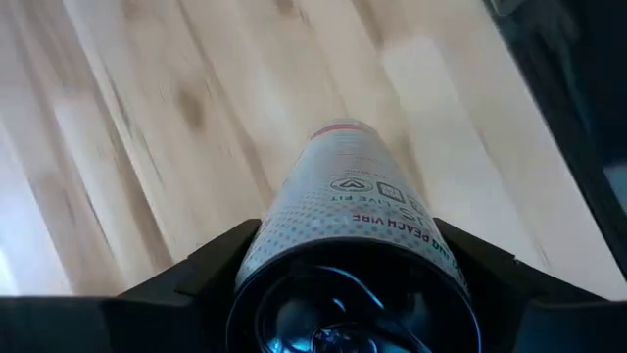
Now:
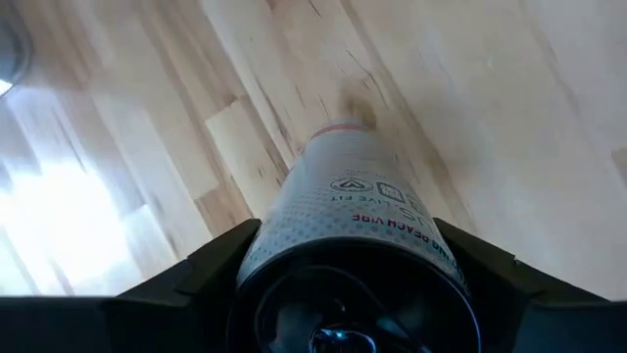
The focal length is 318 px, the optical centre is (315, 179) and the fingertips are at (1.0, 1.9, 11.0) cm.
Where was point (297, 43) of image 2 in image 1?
[144, 45]
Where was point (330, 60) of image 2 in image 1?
[169, 60]
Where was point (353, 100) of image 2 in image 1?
[187, 96]
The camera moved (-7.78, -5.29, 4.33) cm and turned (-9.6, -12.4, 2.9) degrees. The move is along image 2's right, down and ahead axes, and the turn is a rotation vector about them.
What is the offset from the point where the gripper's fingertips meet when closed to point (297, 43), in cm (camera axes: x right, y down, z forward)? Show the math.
Match in image 1: (144, 45)
Lens distortion: small
Without the rotation = (144, 45) rotated by (9.6, 12.4, -2.9) degrees = (207, 0)
Disparity in x = 207 − 297 = -90 px
Pixels from centre = 207 − 315 = -108 px
Depth = (focal length × move right − pixels from centre × move ahead) ÷ disparity = (318 × (-7.78) − (-108) × 4.33) ÷ (-90) = (-2474.04 − (-467.64)) ÷ (-90) = -2006.4 ÷ (-90) = 22.3 cm
Right of the camera = (x − centre x) × depth ÷ focal length = (297 − 315) × 22.3 ÷ 318 = -1.3 cm
Down from the camera = (y − centre y) × depth ÷ focal length = (43 − 179) × 22.3 ÷ 318 = -9.5 cm
Offset = (right, down, depth) − fingertips = (-1.3, -9.5, 22.3) − (1.0, 1.9, 11.0) = (-2.3, -11.4, 11.3) cm
Between the fingers? no
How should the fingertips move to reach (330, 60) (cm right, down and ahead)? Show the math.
Match in image 1: (169, 60)
Lens distortion: small
Without the rotation = (169, 60) rotated by (9.6, 12.4, -2.9) degrees = (231, 13)
Disparity in x = 231 − 330 = -99 px
Pixels from centre = 231 − 315 = -84 px
Depth = (focal length × move right − pixels from centre × move ahead) ÷ disparity = (318 × (-7.78) − (-84) × 4.33) ÷ (-99) = (-2474.04 − (-363.72)) ÷ (-99) = -2110.32 ÷ (-99) = 21.3 cm
Right of the camera = (x − centre x) × depth ÷ focal length = (330 − 315) × 21.3 ÷ 318 = 1.0 cm
Down from the camera = (y − centre y) × depth ÷ focal length = (60 − 179) × 21.3 ÷ 318 = -8.0 cm
Offset = (right, down, depth) − fingertips = (1.0, -8.0, 21.3) − (1.0, 1.9, 11.0) = (0.0, -9.9, 10.3) cm
Between the fingers? no
